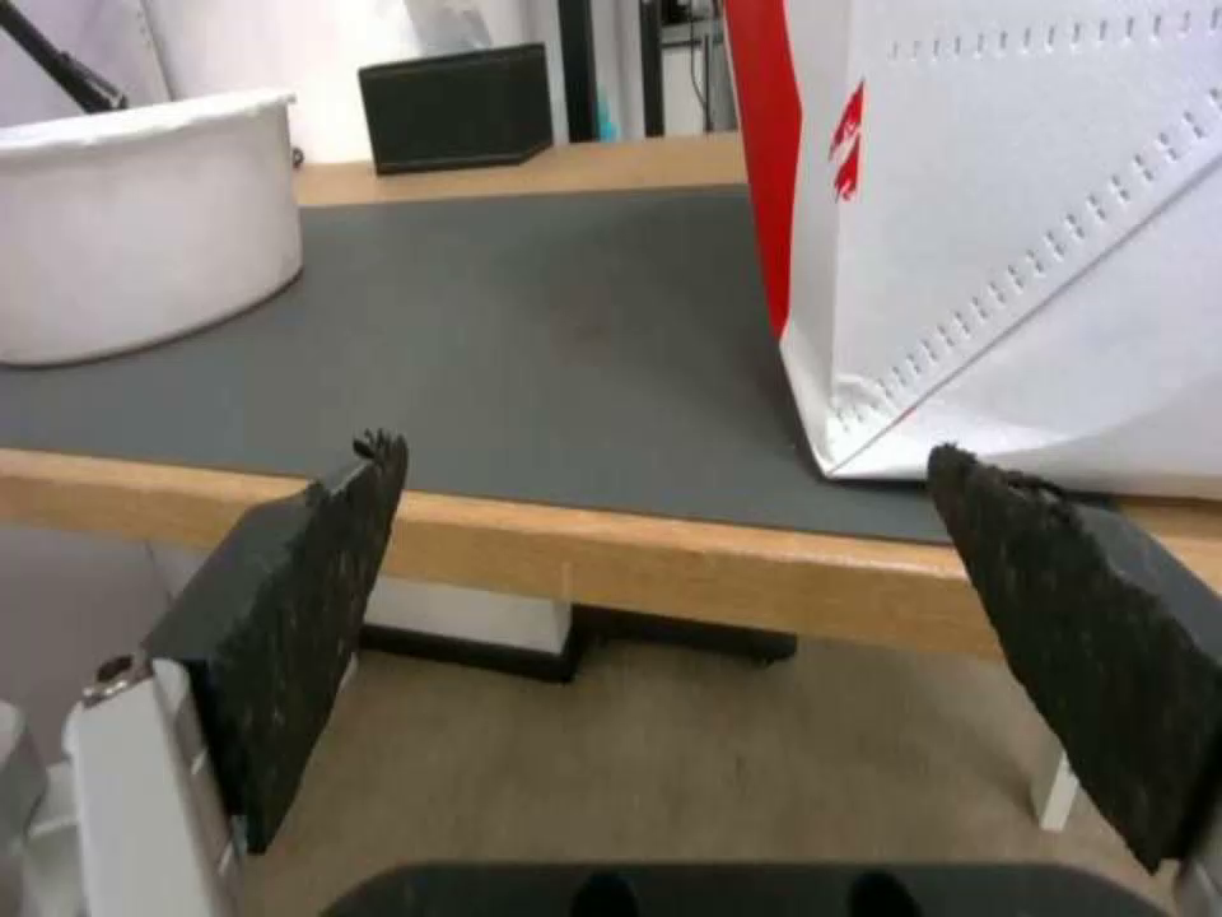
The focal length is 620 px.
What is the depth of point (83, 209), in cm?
32.9
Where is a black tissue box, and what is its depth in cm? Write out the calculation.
Pixel: (460, 110)
Edge pixels: (368, 124), (549, 100)
Span in pixels = √((549 − 368)² + (124 − 100)²) = 183 px
Actual span ≈ 22.7 cm
Distance = focal length × actual span ÷ span in pixels = 620 × 22.7 ÷ 183 = 76.9 cm
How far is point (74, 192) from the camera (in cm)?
32.4
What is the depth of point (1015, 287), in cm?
18.6
